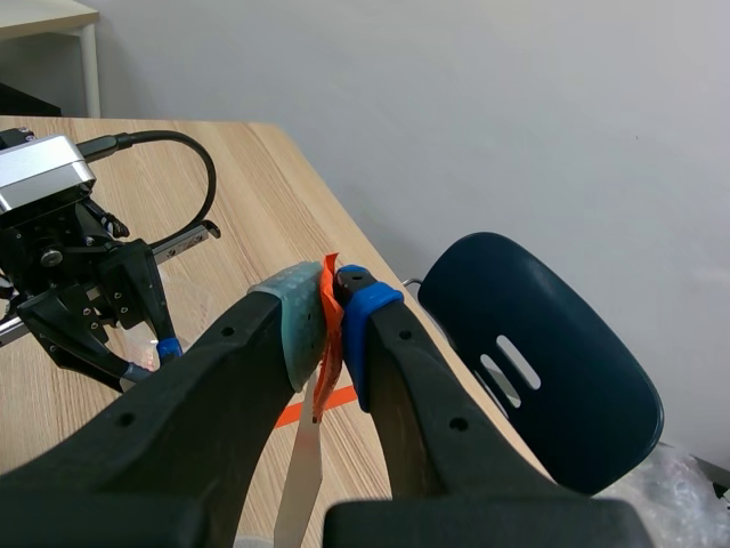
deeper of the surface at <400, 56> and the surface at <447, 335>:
The surface at <400, 56>
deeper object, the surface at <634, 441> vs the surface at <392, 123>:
The surface at <392, 123>
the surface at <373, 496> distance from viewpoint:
46.8 centimetres
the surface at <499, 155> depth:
110.4 centimetres
